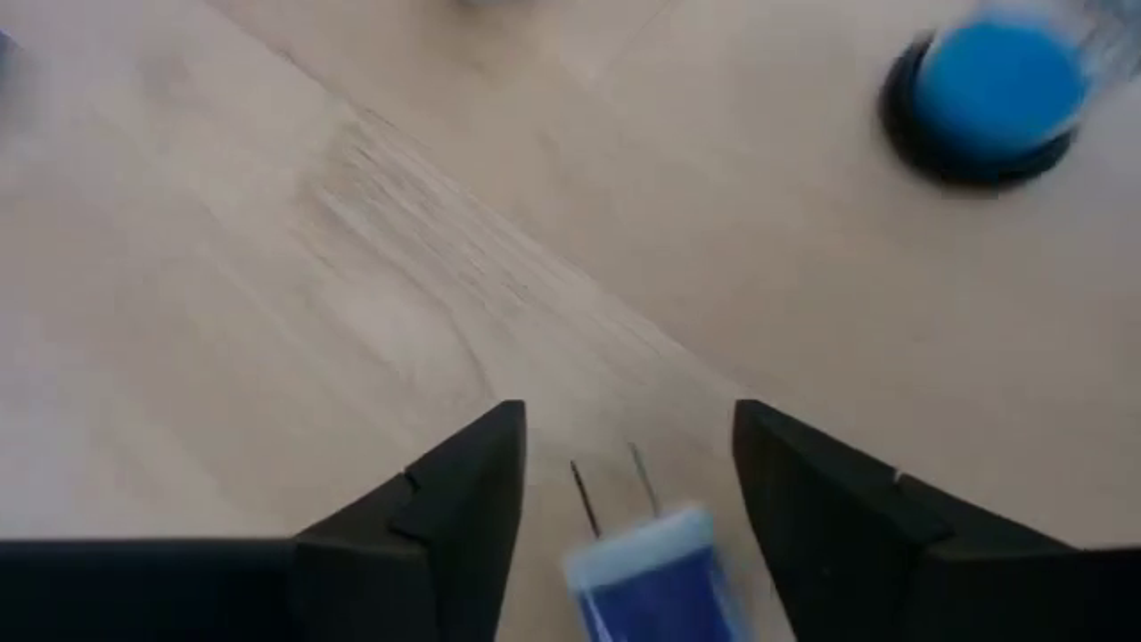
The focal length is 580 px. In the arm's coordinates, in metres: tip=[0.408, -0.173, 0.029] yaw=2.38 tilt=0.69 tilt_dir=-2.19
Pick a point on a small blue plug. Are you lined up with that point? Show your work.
Small blue plug: pixel (651, 569)
Spot straight below the gripper: (631, 439)
Error right in the picture ~ 0.003 m
Error up in the picture ~ -0.026 m
Picture right, in the arm's axes = (cos(yaw), sin(yaw)) = (cos(2.38), sin(2.38)) = (-0.724, 0.690)
Picture up, in the arm's axes = (-sin(yaw), cos(yaw)) = (-0.690, -0.724)
Move = error right * picture right + error up * picture up = 0.003 * (-0.724, 0.690) + (-0.026) * (-0.690, -0.724) = (0.016, 0.021) m
New position = tip + move = (0.408, -0.173) + (0.016, 0.021) = (0.424, -0.152) m
Distance to move = sqrt(0.016**2 + 0.021**2) = 0.026 m
Lined up (within 0.02 m)? 0.026 >= 0.02, so no
